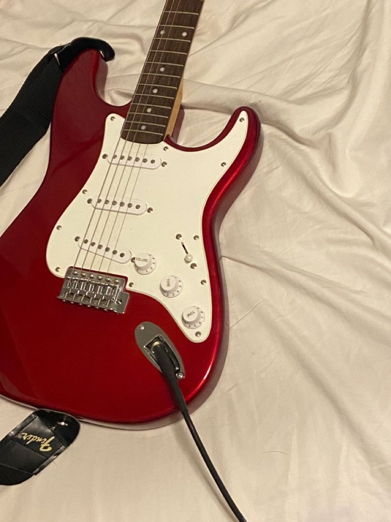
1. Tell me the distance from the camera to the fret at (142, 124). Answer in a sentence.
Along the camera's viewing axis, the fret at (142, 124) is 110.6 centimetres out.
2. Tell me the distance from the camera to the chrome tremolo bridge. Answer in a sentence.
Along the camera's viewing axis, the chrome tremolo bridge is 100.0 centimetres out.
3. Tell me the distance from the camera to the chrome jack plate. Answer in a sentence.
Along the camera's viewing axis, the chrome jack plate is 95.9 centimetres out.
